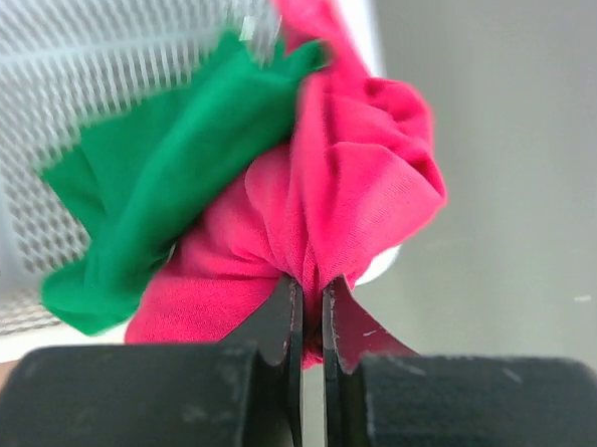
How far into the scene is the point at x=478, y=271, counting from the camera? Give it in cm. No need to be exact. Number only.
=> 40
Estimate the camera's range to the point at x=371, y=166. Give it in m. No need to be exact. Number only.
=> 0.13
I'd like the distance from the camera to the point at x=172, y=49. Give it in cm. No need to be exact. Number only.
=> 32
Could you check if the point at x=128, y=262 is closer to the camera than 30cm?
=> Yes.
